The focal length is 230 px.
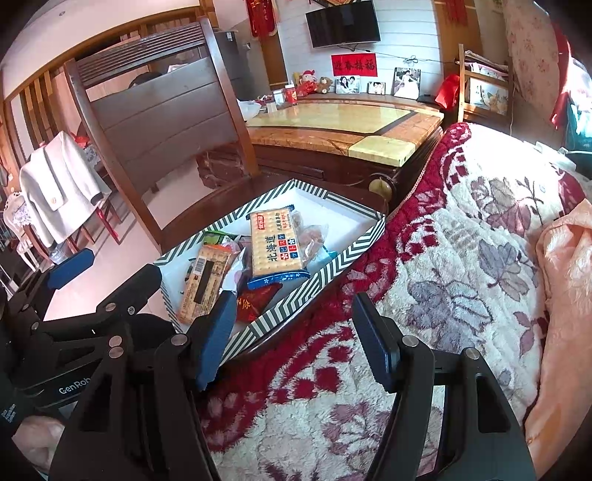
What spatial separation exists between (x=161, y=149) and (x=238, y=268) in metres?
0.368

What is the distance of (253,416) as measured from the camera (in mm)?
189

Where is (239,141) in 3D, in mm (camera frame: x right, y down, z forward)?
(-139, -260, 540)

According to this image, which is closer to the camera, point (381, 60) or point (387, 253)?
point (387, 253)

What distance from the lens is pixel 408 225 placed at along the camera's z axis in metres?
0.367

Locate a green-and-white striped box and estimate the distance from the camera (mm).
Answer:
[326,273], 273 mm

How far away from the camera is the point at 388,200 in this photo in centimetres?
63.8

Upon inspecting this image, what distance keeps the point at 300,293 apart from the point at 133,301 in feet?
0.616

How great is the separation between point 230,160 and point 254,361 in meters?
1.119

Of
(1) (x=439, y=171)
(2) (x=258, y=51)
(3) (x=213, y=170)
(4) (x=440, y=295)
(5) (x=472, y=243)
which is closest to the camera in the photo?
(4) (x=440, y=295)

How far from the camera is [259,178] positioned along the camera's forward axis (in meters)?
0.589

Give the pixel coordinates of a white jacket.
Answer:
(59, 177)

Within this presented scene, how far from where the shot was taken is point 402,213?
0.408m

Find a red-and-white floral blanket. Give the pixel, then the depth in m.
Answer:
[462,259], 0.284 m

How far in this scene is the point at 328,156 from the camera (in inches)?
27.48

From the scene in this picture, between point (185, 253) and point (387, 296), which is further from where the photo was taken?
point (185, 253)

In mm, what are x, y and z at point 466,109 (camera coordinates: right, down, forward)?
(1038, -793, 891)

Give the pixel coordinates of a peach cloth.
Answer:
[566,296]

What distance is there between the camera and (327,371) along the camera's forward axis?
0.722 feet

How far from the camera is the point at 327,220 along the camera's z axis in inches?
15.39

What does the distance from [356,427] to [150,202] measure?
2060mm

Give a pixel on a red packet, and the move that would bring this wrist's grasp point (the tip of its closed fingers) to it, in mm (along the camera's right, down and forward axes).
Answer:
(256, 300), offset (-43, 31, 125)
